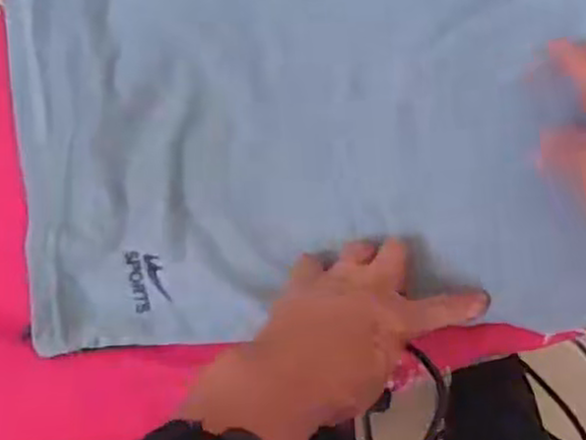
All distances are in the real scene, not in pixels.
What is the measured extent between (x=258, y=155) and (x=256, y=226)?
0.046 meters

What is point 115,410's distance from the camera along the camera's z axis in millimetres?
545

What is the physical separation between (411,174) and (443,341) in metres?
0.119

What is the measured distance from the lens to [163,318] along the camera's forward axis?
49.3cm

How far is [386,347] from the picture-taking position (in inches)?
16.22

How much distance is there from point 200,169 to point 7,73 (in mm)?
131

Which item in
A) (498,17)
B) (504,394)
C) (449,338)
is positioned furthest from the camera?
(504,394)

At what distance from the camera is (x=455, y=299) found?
461 millimetres

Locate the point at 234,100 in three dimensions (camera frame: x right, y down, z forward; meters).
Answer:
(-0.034, -0.077, 0.472)

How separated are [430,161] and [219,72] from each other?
0.484ft

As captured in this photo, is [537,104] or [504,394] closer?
[537,104]

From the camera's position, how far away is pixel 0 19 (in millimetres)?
486

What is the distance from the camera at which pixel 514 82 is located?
1.510 ft

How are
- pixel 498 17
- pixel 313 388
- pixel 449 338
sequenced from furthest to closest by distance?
pixel 449 338
pixel 498 17
pixel 313 388

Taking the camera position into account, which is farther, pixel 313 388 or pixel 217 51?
pixel 217 51

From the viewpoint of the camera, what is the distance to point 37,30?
47.3cm

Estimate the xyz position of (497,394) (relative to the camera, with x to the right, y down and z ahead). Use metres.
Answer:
(0.172, 0.144, 0.594)

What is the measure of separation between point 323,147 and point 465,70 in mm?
107

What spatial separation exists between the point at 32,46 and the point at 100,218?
11.4 cm

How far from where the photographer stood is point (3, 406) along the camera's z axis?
541 millimetres

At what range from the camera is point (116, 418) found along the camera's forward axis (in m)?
0.546

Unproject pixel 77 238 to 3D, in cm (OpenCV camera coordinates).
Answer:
(-13.0, 0.9, 49.2)

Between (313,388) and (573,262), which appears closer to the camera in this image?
(313,388)
